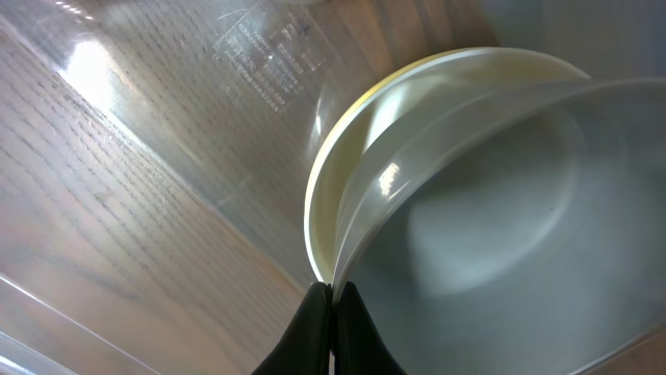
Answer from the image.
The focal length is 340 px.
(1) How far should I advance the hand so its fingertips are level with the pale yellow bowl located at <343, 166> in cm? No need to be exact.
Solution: 9 cm
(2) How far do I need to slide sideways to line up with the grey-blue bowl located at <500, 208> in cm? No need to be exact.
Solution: right 8 cm
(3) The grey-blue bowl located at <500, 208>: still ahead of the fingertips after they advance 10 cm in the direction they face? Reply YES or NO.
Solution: NO
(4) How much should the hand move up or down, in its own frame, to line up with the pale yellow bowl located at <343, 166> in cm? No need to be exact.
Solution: up 1 cm
